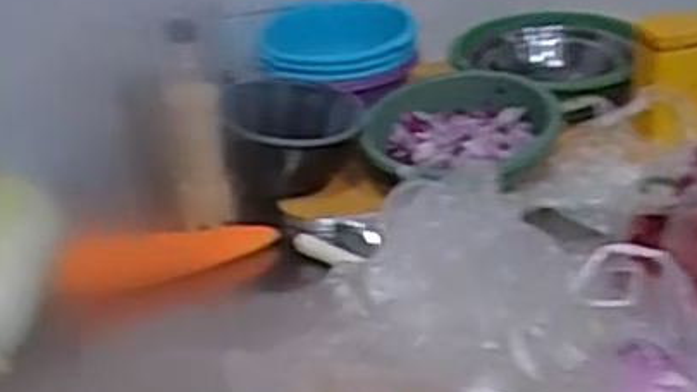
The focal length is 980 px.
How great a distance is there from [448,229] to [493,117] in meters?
0.416

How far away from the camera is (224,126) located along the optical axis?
3.336ft

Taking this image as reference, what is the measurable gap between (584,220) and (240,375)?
437 mm

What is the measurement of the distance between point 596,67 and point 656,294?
0.544 m

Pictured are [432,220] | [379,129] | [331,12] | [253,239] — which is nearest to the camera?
[432,220]

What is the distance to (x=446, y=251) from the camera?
0.672 metres

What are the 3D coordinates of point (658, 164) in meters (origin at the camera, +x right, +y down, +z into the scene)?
(0.256, -0.027, 0.834)

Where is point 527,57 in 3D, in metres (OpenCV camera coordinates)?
(0.221, -0.172, 1.228)

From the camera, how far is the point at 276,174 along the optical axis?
1.066 meters

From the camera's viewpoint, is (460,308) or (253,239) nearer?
(460,308)

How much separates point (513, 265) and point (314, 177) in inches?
17.52

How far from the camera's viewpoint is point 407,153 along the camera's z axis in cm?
104.9

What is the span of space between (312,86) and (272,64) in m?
0.065

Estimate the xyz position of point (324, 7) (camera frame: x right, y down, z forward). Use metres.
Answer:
(-0.031, -0.239, 1.236)

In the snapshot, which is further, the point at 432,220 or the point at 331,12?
the point at 331,12

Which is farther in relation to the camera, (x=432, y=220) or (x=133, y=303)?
(x=133, y=303)

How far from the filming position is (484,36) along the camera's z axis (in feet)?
4.044

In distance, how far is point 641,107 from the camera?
1051mm

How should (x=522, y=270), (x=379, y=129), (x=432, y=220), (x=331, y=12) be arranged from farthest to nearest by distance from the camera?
(x=331, y=12) > (x=379, y=129) > (x=432, y=220) > (x=522, y=270)

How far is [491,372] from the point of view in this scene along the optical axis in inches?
22.84

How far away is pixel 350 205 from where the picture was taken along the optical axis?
106.3 centimetres

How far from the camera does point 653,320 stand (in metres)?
0.685

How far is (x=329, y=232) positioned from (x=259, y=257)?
8.0 centimetres
